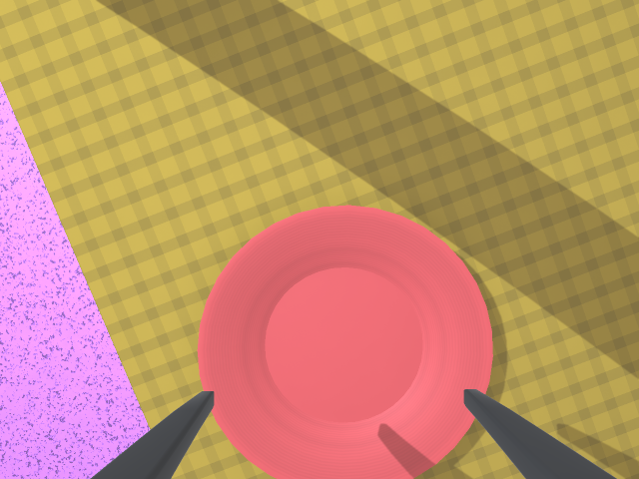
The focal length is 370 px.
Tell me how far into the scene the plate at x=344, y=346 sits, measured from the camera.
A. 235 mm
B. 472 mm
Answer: A.
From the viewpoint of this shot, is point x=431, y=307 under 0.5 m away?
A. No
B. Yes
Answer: B.
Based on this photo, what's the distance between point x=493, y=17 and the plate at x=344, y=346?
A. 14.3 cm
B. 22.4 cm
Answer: B.
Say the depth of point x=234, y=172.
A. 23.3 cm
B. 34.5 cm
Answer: A.
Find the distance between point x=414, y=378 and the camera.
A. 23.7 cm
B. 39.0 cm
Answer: A.
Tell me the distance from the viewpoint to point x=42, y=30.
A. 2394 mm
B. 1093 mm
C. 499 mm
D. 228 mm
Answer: D.
